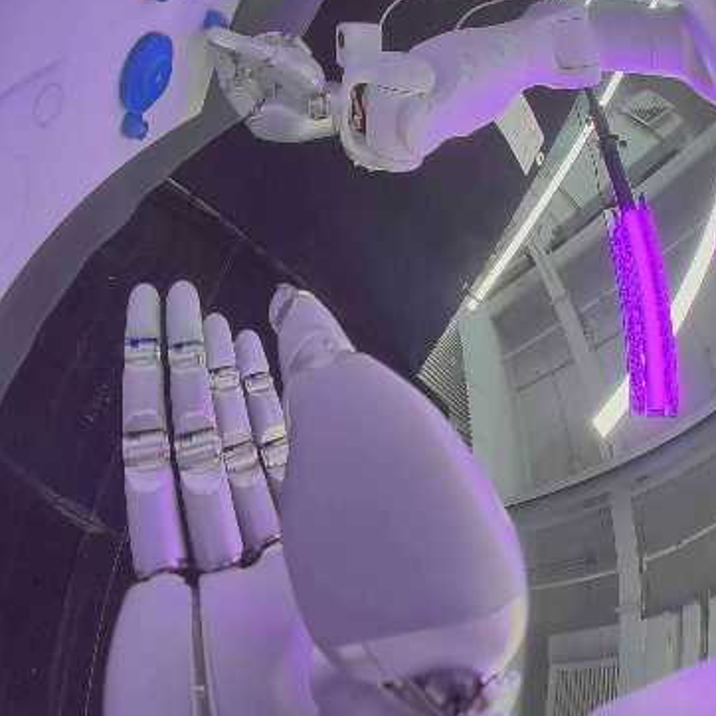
Pixel (234,214) appears at a camera distance of 82.2 centimetres.
Checking pixel (121,325) against pixel (540,400), the farther from the camera turns out to be pixel (540,400).
The estimated distance from pixel (329,202) to pixel (121,325) is 73.0 centimetres.
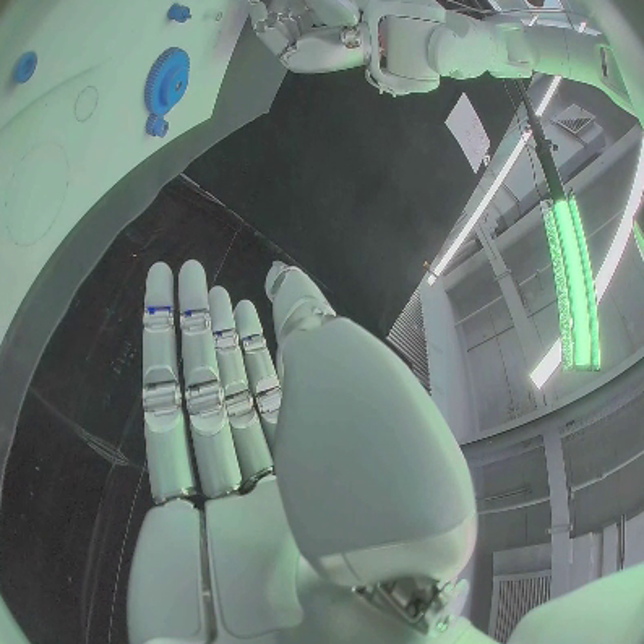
Pixel (132,359) appears at a camera distance of 50.8 centimetres.
Checking pixel (438,302) against pixel (318,167), the farther from the camera turns out to be pixel (438,302).
The estimated distance from pixel (148,498) to pixel (479,373) is 297.5 centimetres.
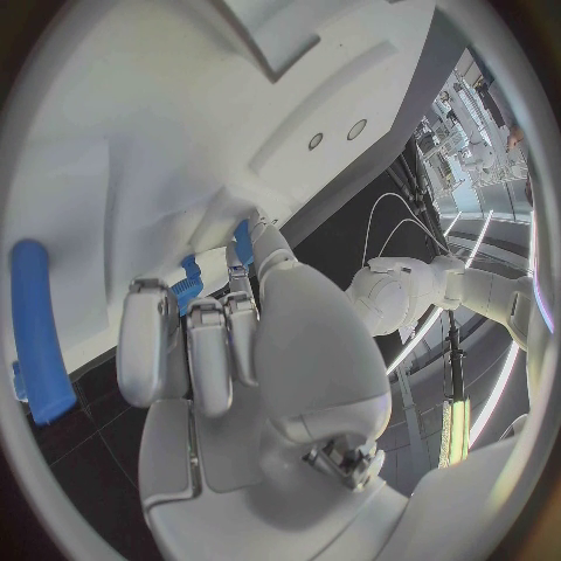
Pixel (233,255) appears at a camera distance of 13.6 centimetres.
Checking pixel (317,144) against pixel (147,248), the farther from the camera turns out to be pixel (317,144).
The estimated distance from pixel (199,175) to pixel (317,144) is 8.4 centimetres.
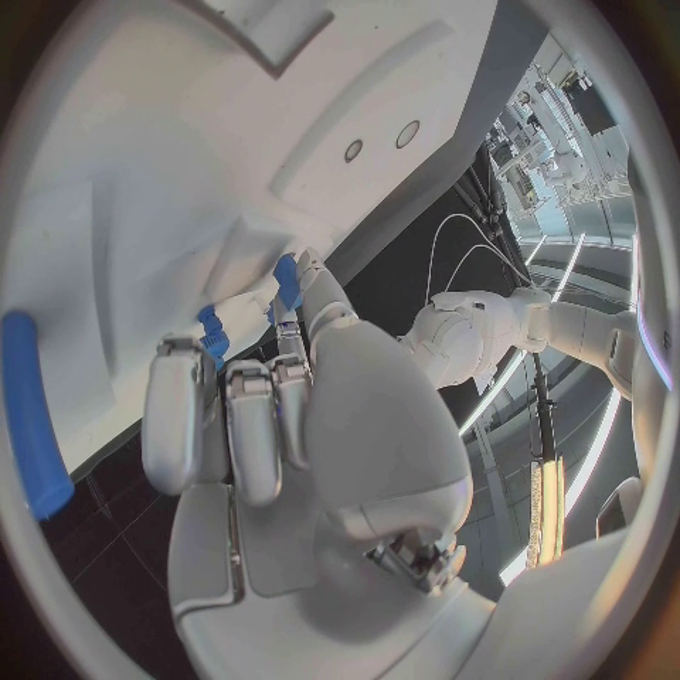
Pixel (187,325) appears at a camera distance of 11.2 centimetres.
Checking pixel (289,176) against pixel (497,435), the farther from the camera turns out to be pixel (497,435).
The estimated distance from pixel (250,207) to pixel (308,233) is 6.5 centimetres.
